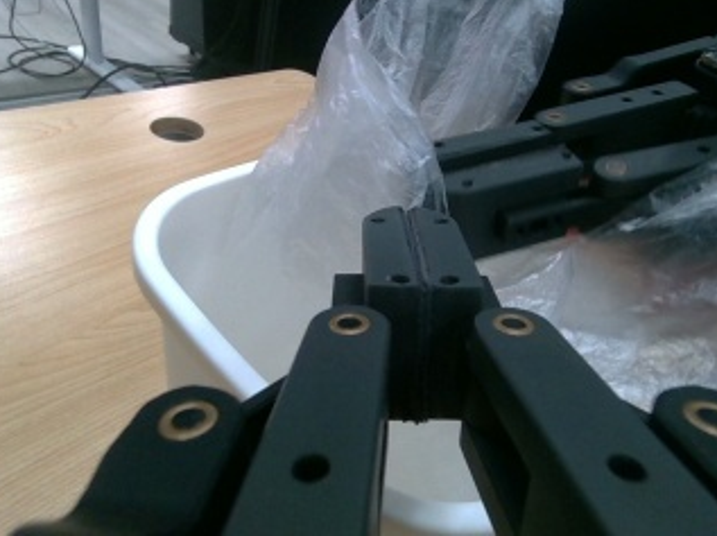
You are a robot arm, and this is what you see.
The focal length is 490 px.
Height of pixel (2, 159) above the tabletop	0.0 cm
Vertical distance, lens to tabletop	24.1 cm
